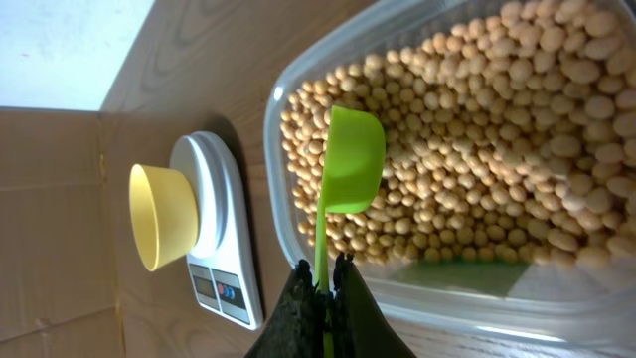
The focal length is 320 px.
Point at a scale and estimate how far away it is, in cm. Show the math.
Position in the image: (220, 255)
Edge pixels: (198, 133), (231, 321)
Size in the image = √((231 − 198)² + (321 − 133)²) = 191 px
Physical size ≈ 21.5 cm
Distance = focal length × physical size ÷ size in the image = 320 × 21.5 ÷ 191 = 36.0 cm
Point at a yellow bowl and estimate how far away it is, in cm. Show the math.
Position in the image: (164, 217)
Edge pixels: (155, 168), (172, 259)
Size in the image = √((172 − 155)² + (259 − 168)²) = 93 px
Physical size ≈ 9.9 cm
Distance = focal length × physical size ÷ size in the image = 320 × 9.9 ÷ 93 = 34.1 cm
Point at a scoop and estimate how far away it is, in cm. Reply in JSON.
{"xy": [354, 155], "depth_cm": 12.1}
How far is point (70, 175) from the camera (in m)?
0.933
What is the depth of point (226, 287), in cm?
35.8
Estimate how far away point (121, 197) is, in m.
0.815
